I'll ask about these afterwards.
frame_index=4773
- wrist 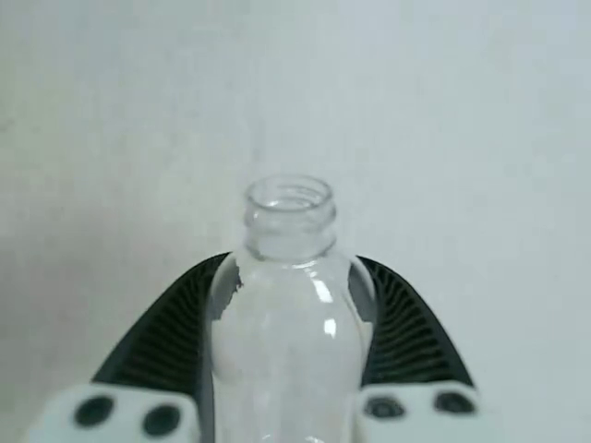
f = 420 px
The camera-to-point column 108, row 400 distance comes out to 77 mm.
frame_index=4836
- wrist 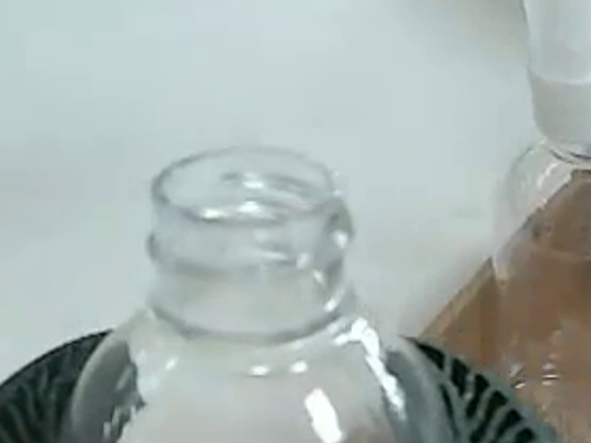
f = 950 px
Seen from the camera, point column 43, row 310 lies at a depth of 381 mm.
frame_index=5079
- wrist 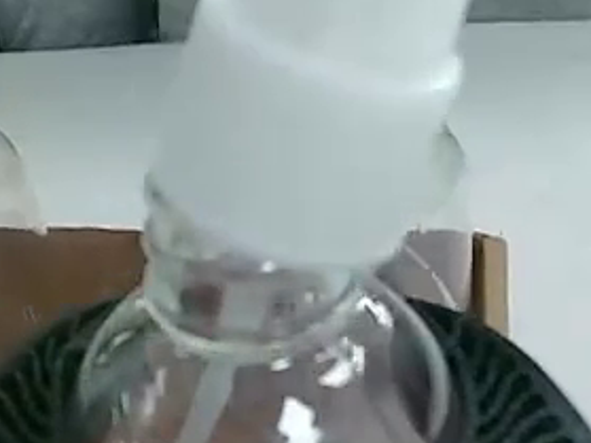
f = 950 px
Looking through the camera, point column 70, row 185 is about 398 mm away.
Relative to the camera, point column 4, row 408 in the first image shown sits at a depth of 171 mm.
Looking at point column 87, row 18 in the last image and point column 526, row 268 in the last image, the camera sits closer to point column 526, row 268 in the last image.
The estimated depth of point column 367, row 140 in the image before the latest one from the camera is 461 mm.
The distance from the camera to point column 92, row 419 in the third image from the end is 73 mm.
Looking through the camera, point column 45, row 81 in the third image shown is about 477 mm away.
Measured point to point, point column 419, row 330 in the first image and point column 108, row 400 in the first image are 67 mm apart.
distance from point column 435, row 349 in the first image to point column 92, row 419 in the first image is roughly 69 mm
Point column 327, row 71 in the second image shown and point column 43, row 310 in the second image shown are 213 mm apart.
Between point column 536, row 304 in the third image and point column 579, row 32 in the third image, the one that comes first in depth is point column 536, row 304 in the third image.
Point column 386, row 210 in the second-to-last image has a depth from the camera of 419 mm.
